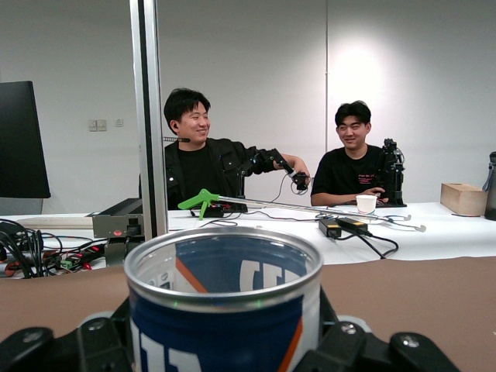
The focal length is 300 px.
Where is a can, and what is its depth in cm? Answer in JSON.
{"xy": [225, 297], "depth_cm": 9.6}
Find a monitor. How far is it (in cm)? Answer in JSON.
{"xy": [23, 170], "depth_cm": 83.4}
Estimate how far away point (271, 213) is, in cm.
120.6
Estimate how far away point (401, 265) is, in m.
0.639
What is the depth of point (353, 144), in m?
1.462
